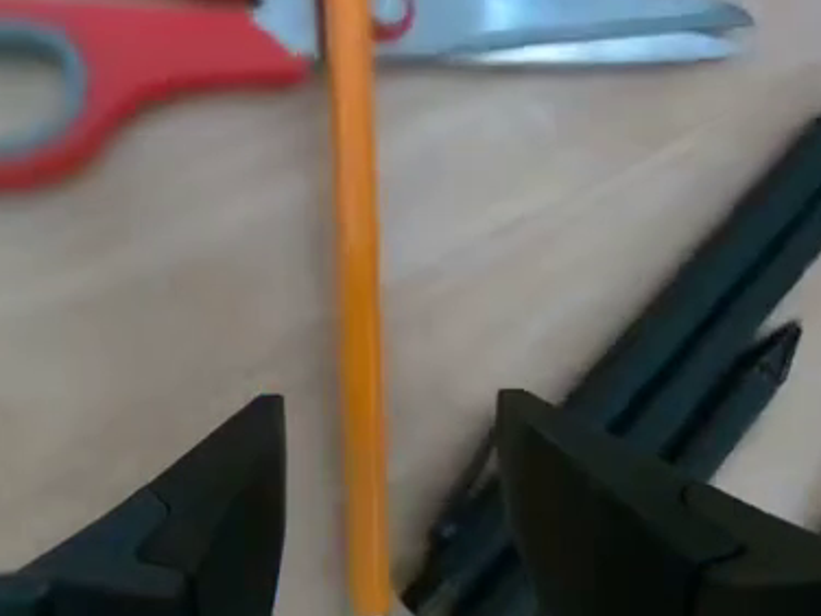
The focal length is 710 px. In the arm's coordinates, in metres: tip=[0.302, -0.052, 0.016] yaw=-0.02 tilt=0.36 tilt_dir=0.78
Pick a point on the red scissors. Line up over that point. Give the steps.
Red scissors: pixel (31, 29)
Where the gripper would land: (350, 386)
Offset right in the picture ≈ -0.052 m
Offset up in the picture ≈ 0.061 m
Picture right, in the arm's axes = (cos(yaw), sin(yaw)) = (cos(-0.02), sin(-0.02)) = (1.000, -0.020)
Picture up, in the arm's axes = (-sin(yaw), cos(yaw)) = (0.020, 1.000)
Move = offset right · picture right + offset up · picture up = -0.052 · (1.000, -0.020) + 0.061 · (0.020, 1.000) = (-0.051, 0.062) m
Target = tip + move = (0.302, -0.052) + (-0.051, 0.062) = (0.251, 0.010) m
Length of the move = √((-0.051)² + 0.062²) = 0.080 m
Lined up already (within 0.02 m)? 0.080 ≥ 0.02, so no
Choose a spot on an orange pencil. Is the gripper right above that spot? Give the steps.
Orange pencil: pixel (354, 282)
Where the gripper would land: (350, 386)
Offset right in the picture ≈ 0.001 m
Offset up in the picture ≈ 0.019 m
Picture right, in the arm's axes = (cos(yaw), sin(yaw)) = (cos(-0.02), sin(-0.02)) = (1.000, -0.020)
Picture up, in the arm's axes = (-sin(yaw), cos(yaw)) = (0.020, 1.000)
Move = offset right · picture right + offset up · picture up = 0.001 · (1.000, -0.020) + 0.019 · (0.020, 1.000) = (0.001, 0.019) m
Target = tip + move = (0.302, -0.052) + (0.001, 0.019) = (0.303, -0.033) m
Length of the move = √(0.001² + 0.019²) = 0.019 m
Lined up (within 0.02 m)? 0.019 < 0.02, so yes
